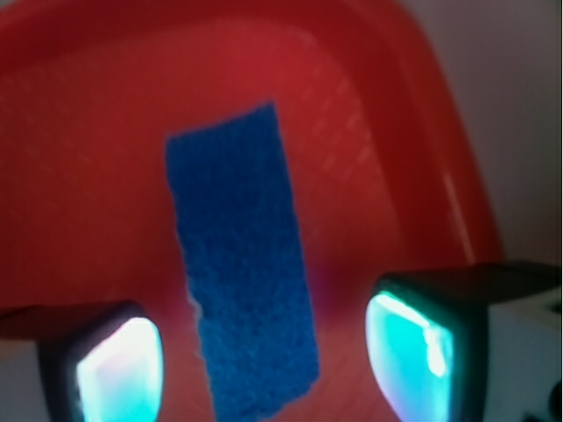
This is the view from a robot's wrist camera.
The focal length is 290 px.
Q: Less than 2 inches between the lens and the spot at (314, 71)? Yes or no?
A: No.
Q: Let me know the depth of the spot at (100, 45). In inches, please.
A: 3.3 inches.
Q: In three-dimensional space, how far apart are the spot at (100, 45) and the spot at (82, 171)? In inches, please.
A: 1.6 inches.
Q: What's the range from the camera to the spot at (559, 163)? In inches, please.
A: 3.5 inches.
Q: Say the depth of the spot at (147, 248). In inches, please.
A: 3.2 inches.
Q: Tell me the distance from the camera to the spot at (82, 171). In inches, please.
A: 3.2 inches.
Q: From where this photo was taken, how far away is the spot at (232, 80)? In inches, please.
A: 3.4 inches.
